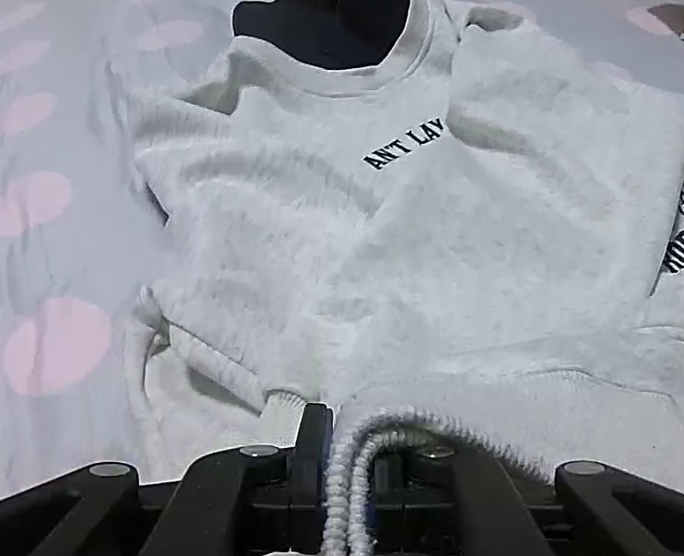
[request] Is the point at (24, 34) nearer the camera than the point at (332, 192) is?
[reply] No.
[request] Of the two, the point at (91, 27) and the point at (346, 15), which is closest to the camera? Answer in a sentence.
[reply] In this photo, of the point at (91, 27) and the point at (346, 15), the one closer to the camera is the point at (346, 15).
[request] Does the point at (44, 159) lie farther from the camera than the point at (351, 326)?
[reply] Yes.
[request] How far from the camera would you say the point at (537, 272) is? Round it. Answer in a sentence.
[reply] The point at (537, 272) is at a depth of 0.37 meters.
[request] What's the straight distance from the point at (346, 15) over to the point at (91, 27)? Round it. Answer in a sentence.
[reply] The vector from the point at (346, 15) to the point at (91, 27) has a length of 0.34 meters.
